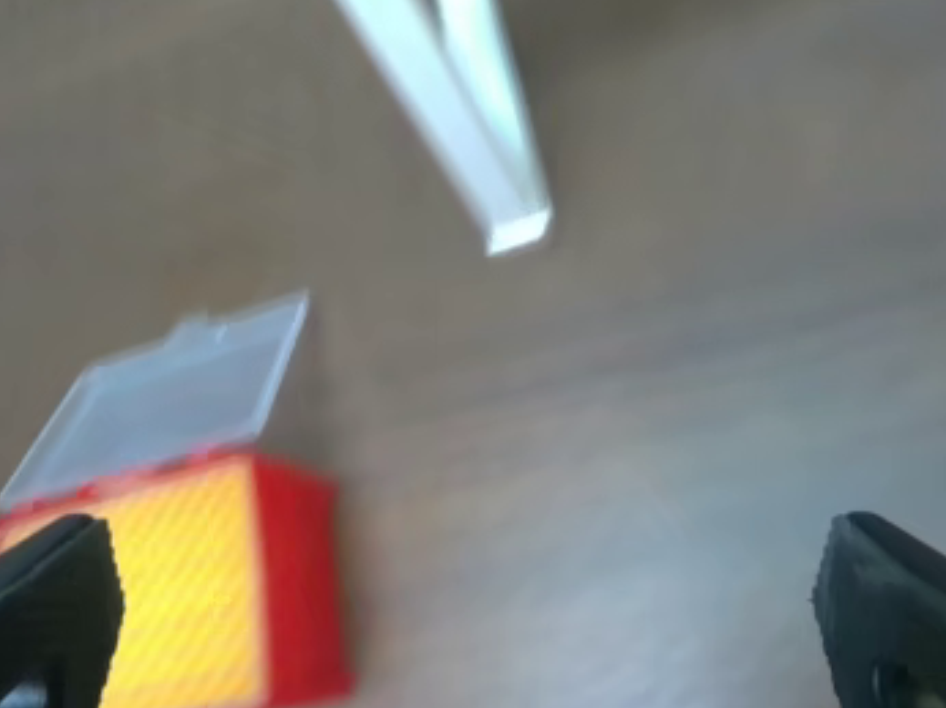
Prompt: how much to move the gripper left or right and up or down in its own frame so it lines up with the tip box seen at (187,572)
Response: left 98 mm, down 167 mm

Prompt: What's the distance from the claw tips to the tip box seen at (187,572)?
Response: roughly 240 mm

